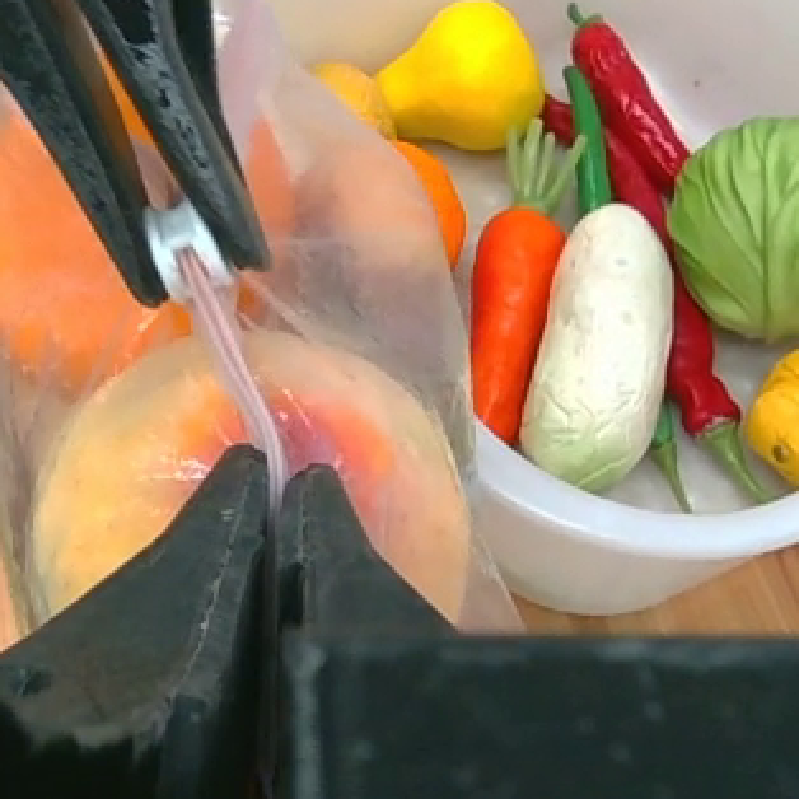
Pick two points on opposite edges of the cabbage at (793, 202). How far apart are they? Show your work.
Actual span ≈ 8.9 cm
Edge pixels: (793, 118), (793, 337)
Span in the image = 337 - 118 = 219 px
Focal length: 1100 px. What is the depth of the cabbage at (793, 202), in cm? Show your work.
Depth = focal length * actual span / span in the image = 1100 * 8.9 / 219 = 44.7 cm
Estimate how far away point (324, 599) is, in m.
0.094
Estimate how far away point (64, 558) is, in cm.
16.3
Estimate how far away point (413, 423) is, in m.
0.175
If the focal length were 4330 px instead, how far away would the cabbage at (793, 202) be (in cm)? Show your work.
Depth = focal length * actual span / span in the image = 4330 * 8.9 / 219 = 176.0 cm
